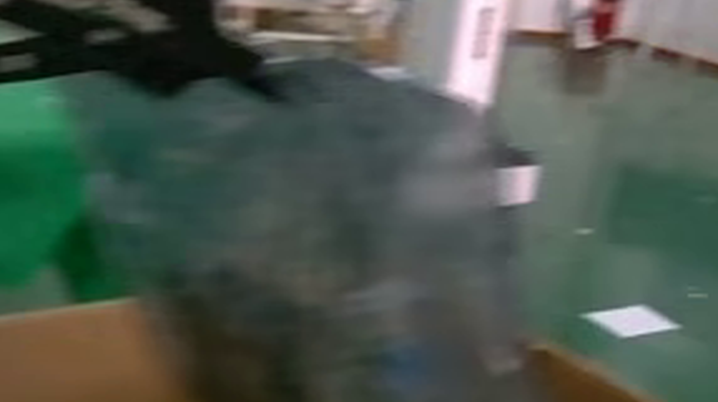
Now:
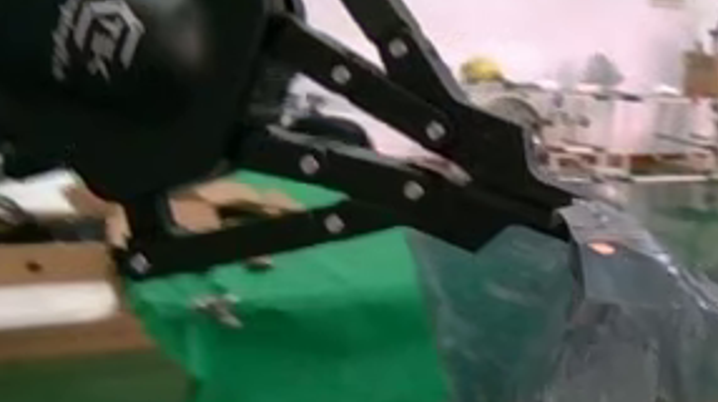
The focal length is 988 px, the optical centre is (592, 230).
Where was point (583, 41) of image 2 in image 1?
out of view
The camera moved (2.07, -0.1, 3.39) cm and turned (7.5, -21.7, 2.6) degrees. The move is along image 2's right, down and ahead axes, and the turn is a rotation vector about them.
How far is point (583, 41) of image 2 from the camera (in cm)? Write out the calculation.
In image 1: out of view, so can't triangulate
Depth by eye ≈ 618.3 cm
